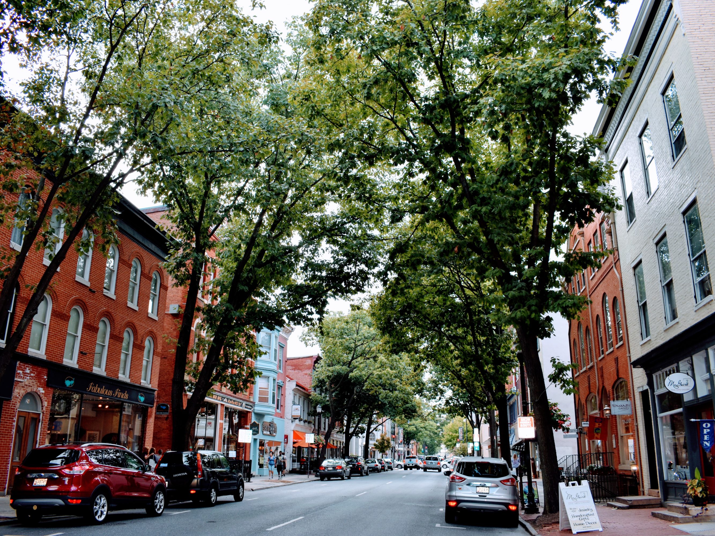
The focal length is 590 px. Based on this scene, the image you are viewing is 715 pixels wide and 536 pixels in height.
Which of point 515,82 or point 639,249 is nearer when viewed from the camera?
point 515,82

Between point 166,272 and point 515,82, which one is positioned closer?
point 515,82

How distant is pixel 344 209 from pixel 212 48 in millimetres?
7507

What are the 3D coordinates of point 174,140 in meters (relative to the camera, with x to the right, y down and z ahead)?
(-4.50, -3.12, 14.32)

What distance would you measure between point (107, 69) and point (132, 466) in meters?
10.3

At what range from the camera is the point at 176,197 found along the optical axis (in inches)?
739

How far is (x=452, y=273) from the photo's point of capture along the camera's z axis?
22496 millimetres

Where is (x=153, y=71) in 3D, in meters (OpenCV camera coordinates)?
(-4.80, -4.63, 13.71)

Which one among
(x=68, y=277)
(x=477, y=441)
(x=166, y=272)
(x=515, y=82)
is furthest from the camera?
(x=477, y=441)

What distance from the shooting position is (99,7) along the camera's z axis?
1403cm

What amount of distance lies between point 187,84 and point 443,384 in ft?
110

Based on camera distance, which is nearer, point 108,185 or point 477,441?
point 108,185

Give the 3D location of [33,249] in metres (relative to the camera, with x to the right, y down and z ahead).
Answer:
(-10.58, -0.59, 18.94)

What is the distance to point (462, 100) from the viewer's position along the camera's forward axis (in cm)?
1349

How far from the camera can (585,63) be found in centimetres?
1110

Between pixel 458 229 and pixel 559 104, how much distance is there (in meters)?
4.17

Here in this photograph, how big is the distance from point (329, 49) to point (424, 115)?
344cm

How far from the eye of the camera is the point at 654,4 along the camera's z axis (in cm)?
1575

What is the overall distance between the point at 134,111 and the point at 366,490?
1966 cm

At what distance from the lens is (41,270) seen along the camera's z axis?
64.5 ft

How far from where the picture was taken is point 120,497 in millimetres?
13149

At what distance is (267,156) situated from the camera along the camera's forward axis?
17.4 meters

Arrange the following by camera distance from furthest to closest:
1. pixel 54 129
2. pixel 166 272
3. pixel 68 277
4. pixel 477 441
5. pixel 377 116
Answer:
pixel 477 441 > pixel 166 272 > pixel 68 277 > pixel 377 116 > pixel 54 129
